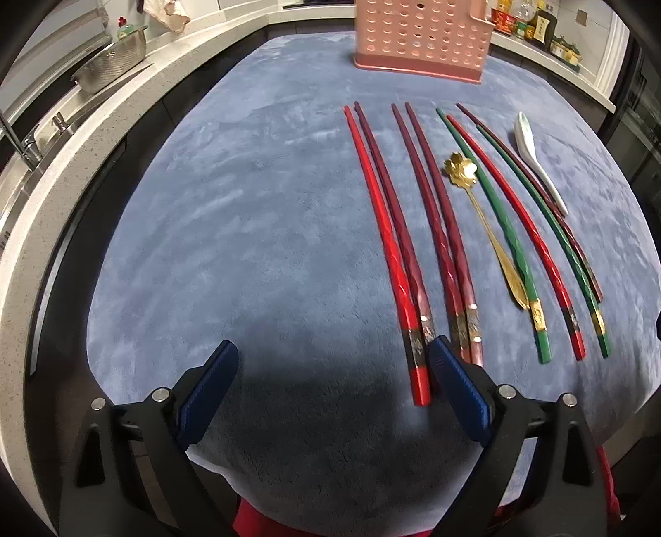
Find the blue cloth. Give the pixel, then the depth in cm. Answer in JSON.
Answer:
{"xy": [248, 231], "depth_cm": 15.4}

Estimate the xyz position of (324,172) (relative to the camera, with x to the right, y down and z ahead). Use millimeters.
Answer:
(-5, -67, 171)

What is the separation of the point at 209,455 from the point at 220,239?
0.133m

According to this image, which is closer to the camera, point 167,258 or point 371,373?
point 371,373

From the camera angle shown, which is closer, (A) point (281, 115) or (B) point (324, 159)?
(B) point (324, 159)

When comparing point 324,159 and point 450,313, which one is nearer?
point 450,313

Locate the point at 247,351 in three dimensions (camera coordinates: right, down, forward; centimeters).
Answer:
(-4.4, 4.4, 12.4)

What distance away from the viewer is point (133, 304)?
0.457 feet

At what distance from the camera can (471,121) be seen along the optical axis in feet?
0.653

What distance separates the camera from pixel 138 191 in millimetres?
189

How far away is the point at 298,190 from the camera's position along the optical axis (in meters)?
0.165

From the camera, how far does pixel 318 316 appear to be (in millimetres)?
130

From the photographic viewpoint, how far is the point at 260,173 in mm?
175

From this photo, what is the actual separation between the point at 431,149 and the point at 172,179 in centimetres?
22.4

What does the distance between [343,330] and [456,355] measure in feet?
0.188

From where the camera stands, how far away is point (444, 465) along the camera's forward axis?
9.1 centimetres

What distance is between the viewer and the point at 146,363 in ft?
0.402

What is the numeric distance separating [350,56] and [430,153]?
0.259 meters
